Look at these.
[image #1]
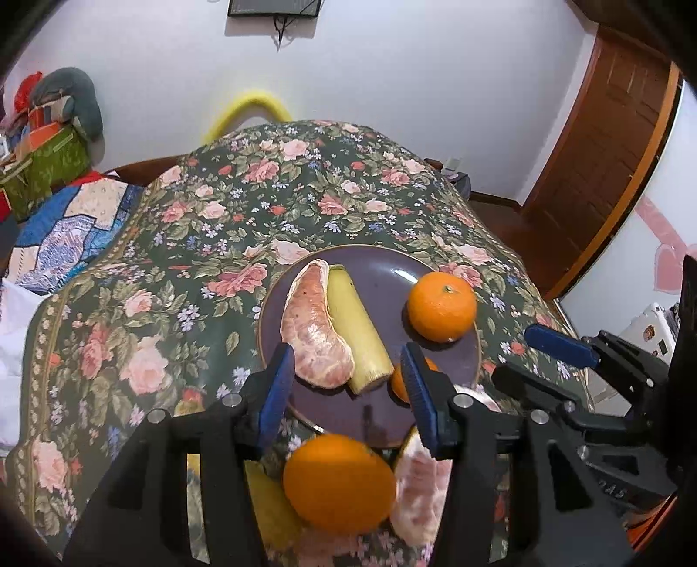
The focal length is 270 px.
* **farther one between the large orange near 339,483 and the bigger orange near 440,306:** the bigger orange
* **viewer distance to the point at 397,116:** 1272 mm
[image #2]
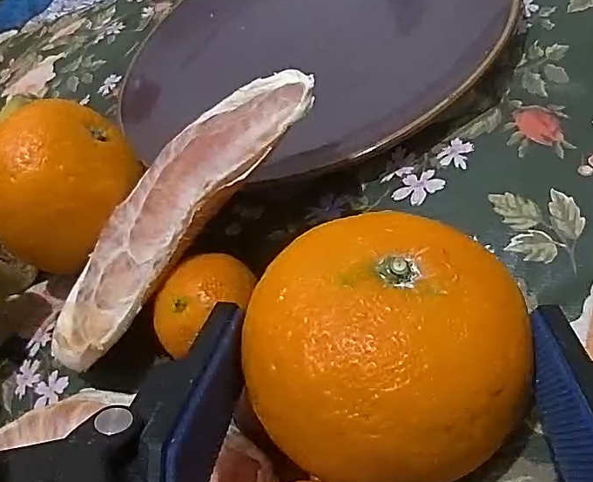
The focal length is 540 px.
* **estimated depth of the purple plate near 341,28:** 242 mm
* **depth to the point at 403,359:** 92 mm
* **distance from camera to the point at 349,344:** 95 mm
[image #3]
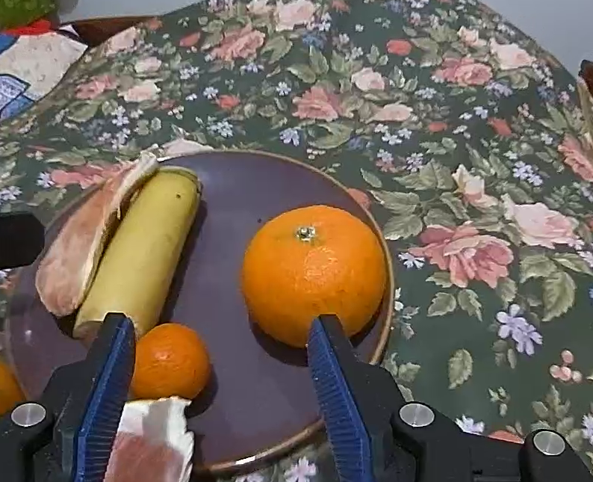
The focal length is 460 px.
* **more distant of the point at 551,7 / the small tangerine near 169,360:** the point at 551,7
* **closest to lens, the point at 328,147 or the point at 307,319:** the point at 307,319
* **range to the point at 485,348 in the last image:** 207 mm
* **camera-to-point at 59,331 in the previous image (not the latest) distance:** 158 mm
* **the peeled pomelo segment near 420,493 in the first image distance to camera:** 123 mm
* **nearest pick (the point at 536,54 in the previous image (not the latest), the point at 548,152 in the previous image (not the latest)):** the point at 548,152 in the previous image (not the latest)
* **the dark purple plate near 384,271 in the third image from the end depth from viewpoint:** 272 mm
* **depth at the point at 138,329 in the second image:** 170 mm
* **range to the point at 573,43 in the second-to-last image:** 183 mm
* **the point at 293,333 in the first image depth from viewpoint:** 191 mm
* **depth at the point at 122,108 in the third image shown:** 424 mm
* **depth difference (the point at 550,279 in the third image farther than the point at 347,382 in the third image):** 140 mm
